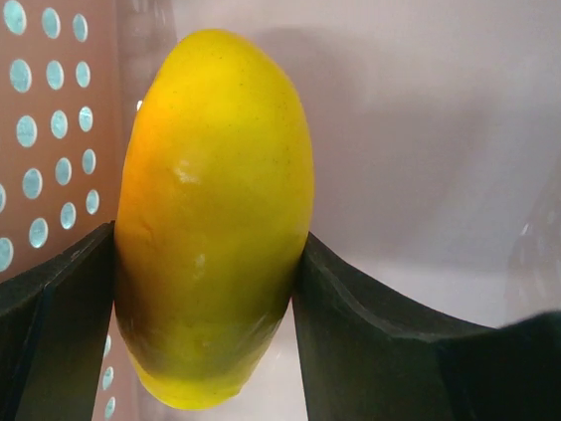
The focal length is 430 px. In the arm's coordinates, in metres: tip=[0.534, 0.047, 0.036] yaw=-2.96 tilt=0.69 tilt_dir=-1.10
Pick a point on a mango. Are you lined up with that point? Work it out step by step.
Mango: pixel (214, 212)
Going straight down, the gripper lands at: (204, 234)
Gap right in the image ≈ 0.015 m
Gap up in the image ≈ 0.022 m
Image right, in the arm's axes = (cos(yaw), sin(yaw)) = (cos(-2.96), sin(-2.96)) = (-0.984, -0.181)
Image up, in the arm's axes = (-sin(yaw), cos(yaw)) = (0.181, -0.984)
Move = gap right × image right + gap up × image up = 0.015 × (-0.984, -0.181) + 0.022 × (0.181, -0.984) = (-0.011, -0.024) m
New position = tip + move = (0.534, 0.047) + (-0.011, -0.024) = (0.523, 0.023) m
Length of the move = √((-0.011)² + (-0.024)²) = 0.026 m
Lined up (within 0.02 m)? 0.026 ≥ 0.02, so no
